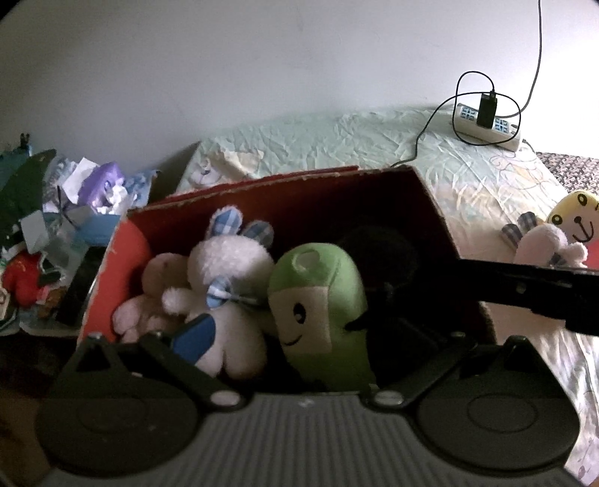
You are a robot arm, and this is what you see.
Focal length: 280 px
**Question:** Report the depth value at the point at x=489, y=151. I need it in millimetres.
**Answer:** 457

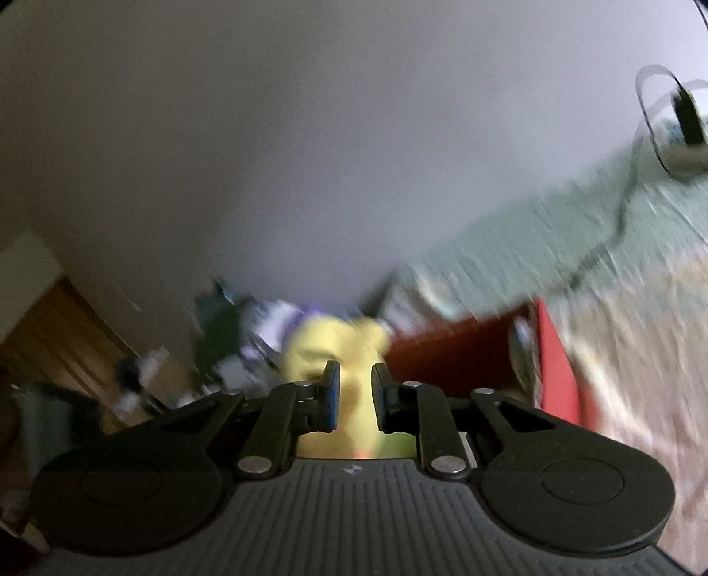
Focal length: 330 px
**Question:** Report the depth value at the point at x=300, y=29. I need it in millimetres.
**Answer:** 465

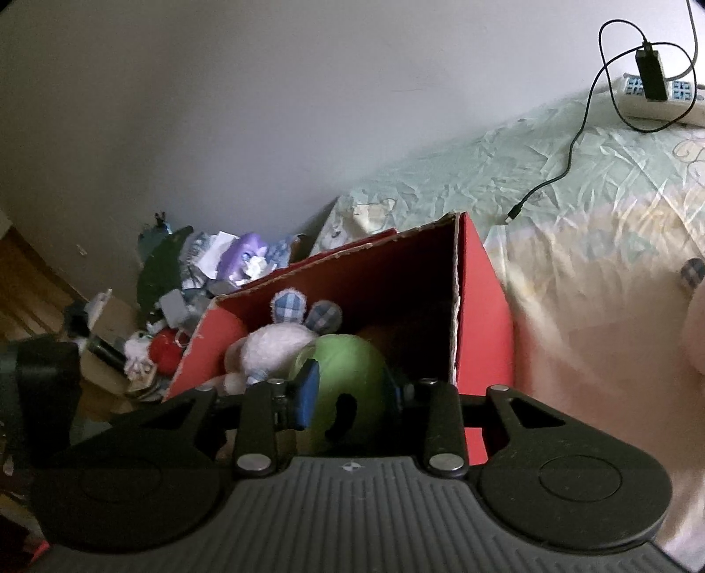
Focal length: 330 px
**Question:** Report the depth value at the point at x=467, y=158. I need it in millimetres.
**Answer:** 487

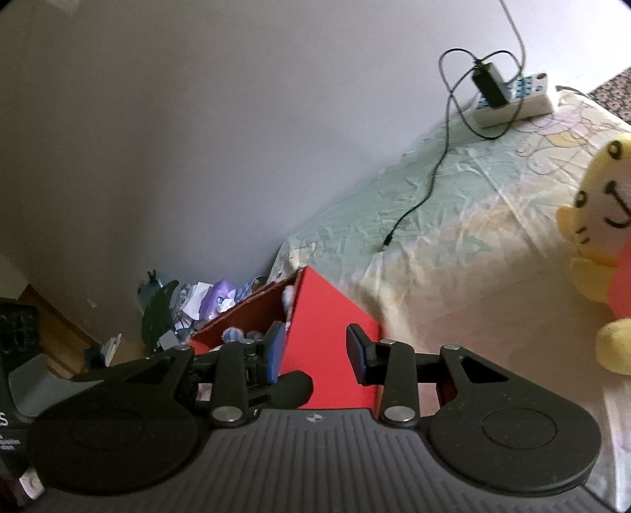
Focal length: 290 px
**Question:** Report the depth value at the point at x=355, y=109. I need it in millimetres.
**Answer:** 557

